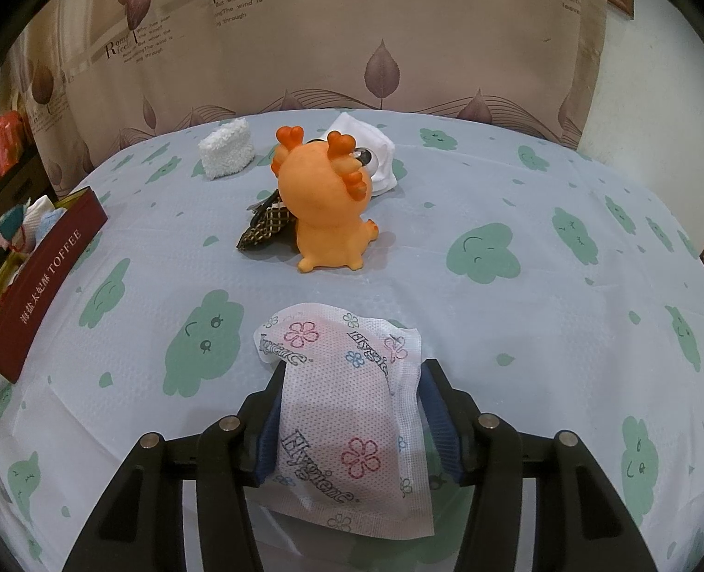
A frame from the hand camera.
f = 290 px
Prompt: Where in the image can you see an orange plush toy?
Response: [326, 203]

Prompt: Depth check: which is nearer the camera, the white flowered packet at [340, 351] or the spot at [174, 354]?
Response: The white flowered packet at [340, 351] is closest.

Prompt: the camera and the fluffy white roll at [227, 148] less than 4 inches apart?
Response: nope

Prompt: Where in the image can you see the leaf-print curtain?
Response: [383, 64]

